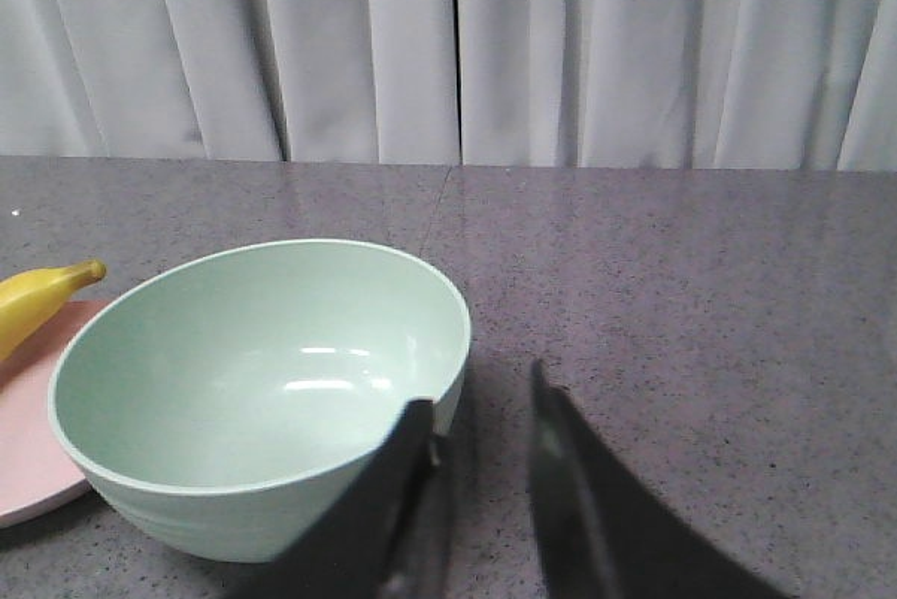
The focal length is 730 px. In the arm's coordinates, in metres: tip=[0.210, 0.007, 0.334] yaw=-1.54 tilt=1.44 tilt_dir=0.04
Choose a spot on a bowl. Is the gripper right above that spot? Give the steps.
Bowl: pixel (255, 384)
Going straight down, the gripper lands: below the image
Error right in the image ≈ -0.147 m
Error up in the image ≈ 0.265 m
Image right, in the arm's axes = (cos(yaw), sin(yaw)) = (cos(-1.54), sin(-1.54)) = (0.031, -1.000)
Image up, in the arm's axes = (-sin(yaw), cos(yaw)) = (1.000, 0.031)
Move = error right × image right + error up × image up = -0.147 × (0.031, -1.000) + 0.265 × (1.000, 0.031) = (0.260, 0.155) m
New position = tip + move = (0.210, 0.007) + (0.260, 0.155) = (0.470, 0.162) m
Distance to move = √(0.260² + 0.155²) = 0.303 m
Lined up (within 0.02 m)? 0.303 ≥ 0.02, so no
